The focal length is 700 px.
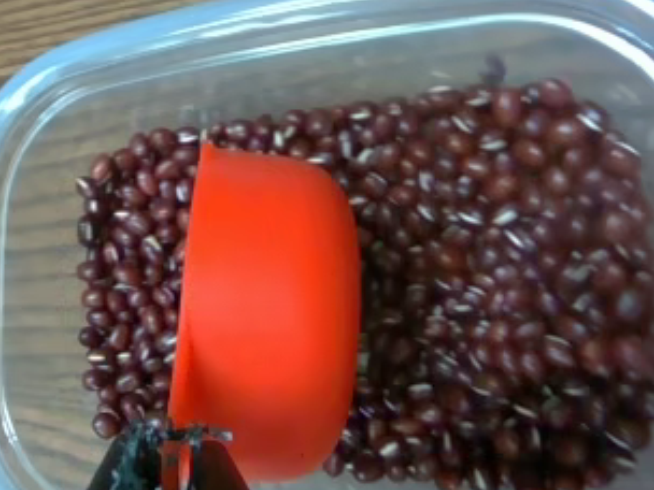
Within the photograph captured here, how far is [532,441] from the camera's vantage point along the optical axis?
156 millimetres

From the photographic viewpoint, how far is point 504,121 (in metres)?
0.155

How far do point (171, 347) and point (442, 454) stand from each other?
0.068 metres

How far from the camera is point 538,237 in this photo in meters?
0.156

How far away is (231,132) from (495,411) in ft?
0.294

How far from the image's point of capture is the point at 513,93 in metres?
0.153

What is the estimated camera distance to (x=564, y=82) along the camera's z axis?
0.148m

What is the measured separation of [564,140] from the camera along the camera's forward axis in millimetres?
149

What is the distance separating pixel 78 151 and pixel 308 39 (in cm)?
7.0

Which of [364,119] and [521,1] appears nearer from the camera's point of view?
[521,1]

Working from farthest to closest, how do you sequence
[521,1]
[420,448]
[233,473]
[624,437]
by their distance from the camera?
[420,448] > [624,437] > [521,1] > [233,473]

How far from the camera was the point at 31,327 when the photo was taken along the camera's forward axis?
228mm

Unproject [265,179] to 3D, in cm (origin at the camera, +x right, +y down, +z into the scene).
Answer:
(-1.2, -1.3, 13.4)

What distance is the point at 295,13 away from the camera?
133 mm

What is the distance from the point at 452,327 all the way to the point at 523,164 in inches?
1.56

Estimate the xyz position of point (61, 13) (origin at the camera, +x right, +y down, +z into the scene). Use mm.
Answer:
(-94, -83, 234)

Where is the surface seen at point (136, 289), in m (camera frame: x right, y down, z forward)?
(-0.050, 0.012, 0.180)

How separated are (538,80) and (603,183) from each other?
0.024 meters

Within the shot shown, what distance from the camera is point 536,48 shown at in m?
0.137

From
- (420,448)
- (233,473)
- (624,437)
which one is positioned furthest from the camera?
(420,448)

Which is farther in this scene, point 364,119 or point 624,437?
point 364,119

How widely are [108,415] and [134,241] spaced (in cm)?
4.6

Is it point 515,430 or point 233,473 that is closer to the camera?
point 233,473
